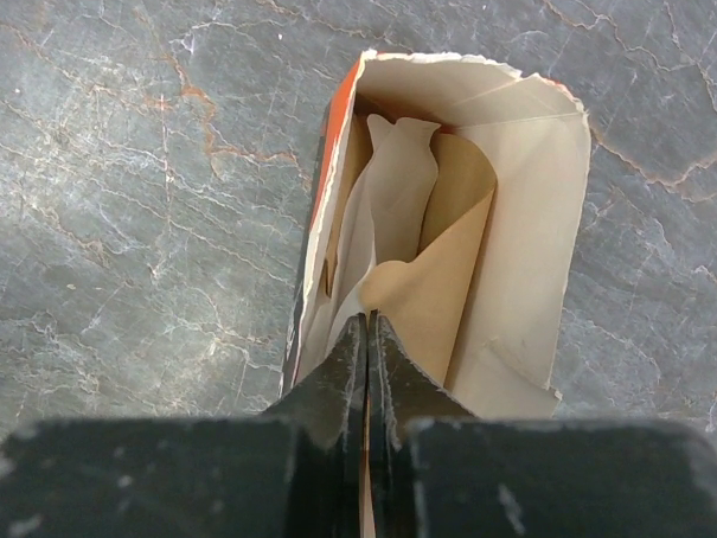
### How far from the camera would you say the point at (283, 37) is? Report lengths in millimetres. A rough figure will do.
The camera is 224 millimetres from the point at (283, 37).

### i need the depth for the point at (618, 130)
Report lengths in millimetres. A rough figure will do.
About 247 millimetres from the camera.

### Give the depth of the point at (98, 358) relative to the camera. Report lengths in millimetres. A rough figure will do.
I'd estimate 250 millimetres.

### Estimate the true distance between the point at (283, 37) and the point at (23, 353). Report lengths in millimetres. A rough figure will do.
Just about 191 millimetres.

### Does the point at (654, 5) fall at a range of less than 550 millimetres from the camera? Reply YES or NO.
YES

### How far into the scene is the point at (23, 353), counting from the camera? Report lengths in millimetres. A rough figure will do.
246 millimetres from the camera.

